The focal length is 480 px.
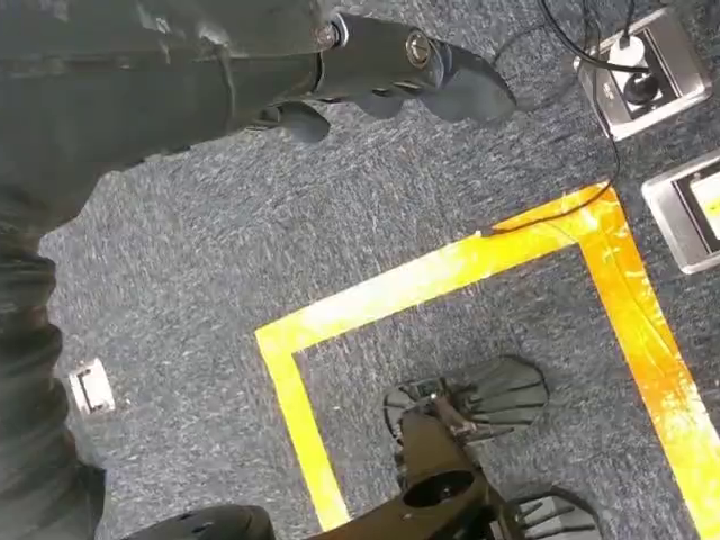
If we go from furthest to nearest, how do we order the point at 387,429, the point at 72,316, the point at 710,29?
the point at 72,316 → the point at 387,429 → the point at 710,29

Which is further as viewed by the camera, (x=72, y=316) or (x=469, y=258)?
(x=72, y=316)

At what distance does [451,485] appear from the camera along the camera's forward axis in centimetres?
31.0

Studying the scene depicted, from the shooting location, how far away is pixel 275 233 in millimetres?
807

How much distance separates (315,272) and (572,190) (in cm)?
39.7

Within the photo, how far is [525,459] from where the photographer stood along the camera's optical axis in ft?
2.024

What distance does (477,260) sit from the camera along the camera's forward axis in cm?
64.6

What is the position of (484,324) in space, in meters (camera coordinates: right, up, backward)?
(0.169, -0.074, -0.643)

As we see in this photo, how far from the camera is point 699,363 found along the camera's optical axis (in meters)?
0.526

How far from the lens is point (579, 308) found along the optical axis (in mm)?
587

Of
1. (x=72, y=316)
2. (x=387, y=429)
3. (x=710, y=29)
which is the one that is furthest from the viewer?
(x=72, y=316)

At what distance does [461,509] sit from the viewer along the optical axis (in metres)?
0.258

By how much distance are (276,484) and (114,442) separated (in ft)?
1.341

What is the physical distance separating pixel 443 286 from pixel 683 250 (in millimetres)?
297

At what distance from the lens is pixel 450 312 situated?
66.5 cm

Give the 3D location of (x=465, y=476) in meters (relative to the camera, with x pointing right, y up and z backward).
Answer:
(0.069, -0.134, -0.307)

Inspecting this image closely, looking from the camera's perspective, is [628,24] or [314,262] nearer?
[628,24]

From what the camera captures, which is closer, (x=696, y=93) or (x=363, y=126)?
(x=696, y=93)

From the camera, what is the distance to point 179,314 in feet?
3.024

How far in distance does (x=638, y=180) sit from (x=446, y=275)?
10.59 inches

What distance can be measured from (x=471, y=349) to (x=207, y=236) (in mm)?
508

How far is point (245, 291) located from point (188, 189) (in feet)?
0.735

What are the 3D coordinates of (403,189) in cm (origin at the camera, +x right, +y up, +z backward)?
(6.4, 11.6, -69.6)
